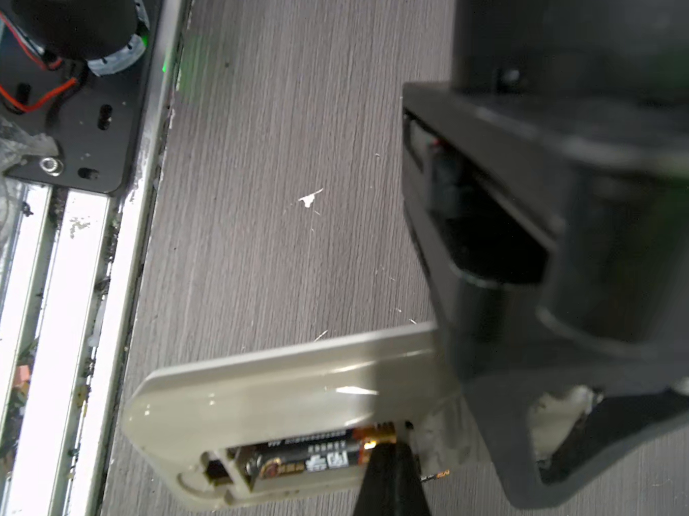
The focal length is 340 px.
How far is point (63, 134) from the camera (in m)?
0.213
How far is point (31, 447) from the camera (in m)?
0.205
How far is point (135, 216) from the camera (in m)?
0.229
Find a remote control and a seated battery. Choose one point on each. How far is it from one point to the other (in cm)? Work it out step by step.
Remote control: pixel (284, 396), depth ≈ 8.4 cm
Seated battery: pixel (305, 460), depth ≈ 9.4 cm
Gap in the image plane ≈ 2.0 cm
Depth gap = 9.4 - 8.4 = 1.0 cm
Distance = √(gap in the image plane² + depth gap²) = √(2.0² + 1.0²) = 2.2 cm
